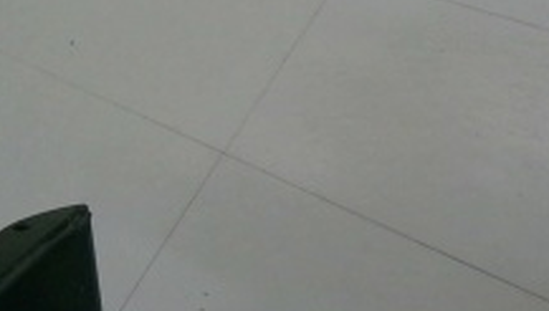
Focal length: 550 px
1. distance camera the point at (522, 284)
A rough figure will do. Write numbers in words.
Sixteen centimetres.
2. How far away does the point at (188, 284) sit from the point where this was shot? A rough figure will do. Write numbers in words.
Eighteen centimetres.
3. If I'm looking through this camera, how far away is the point at (524, 74)? A rough figure will do. Write numbers in words.
Nineteen centimetres.
4. In this picture, how far from the camera is the point at (307, 228)? A rough figure will do. Write numbers in words.
Eighteen centimetres.
